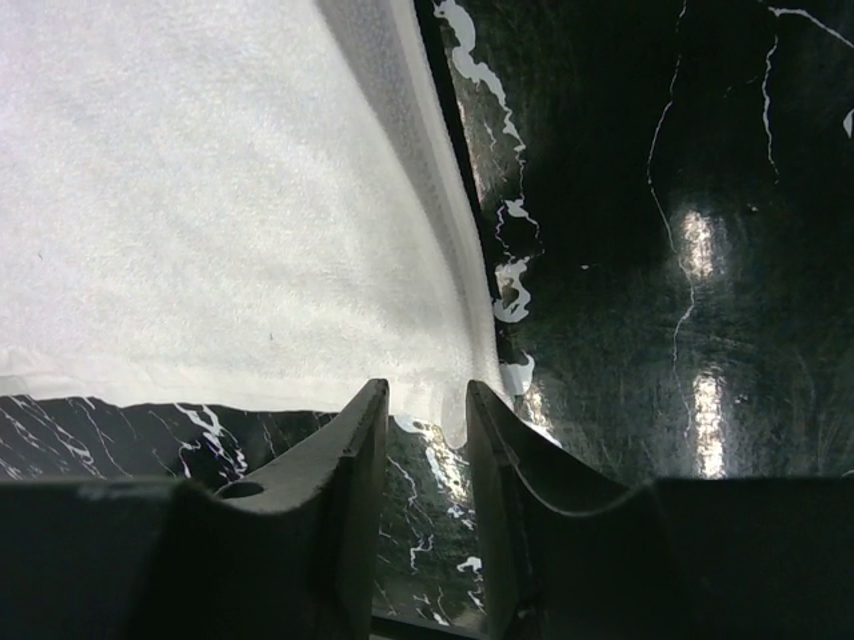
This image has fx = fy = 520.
How much does the wrist need to advance for the fingertips to be even with the white towel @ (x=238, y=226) (cm)? Digits only.
=> 5.2
State the lateral offset of the white towel with respect to the gripper tips. [cm] Digits only. Use signs: + is right.
=> -6.1
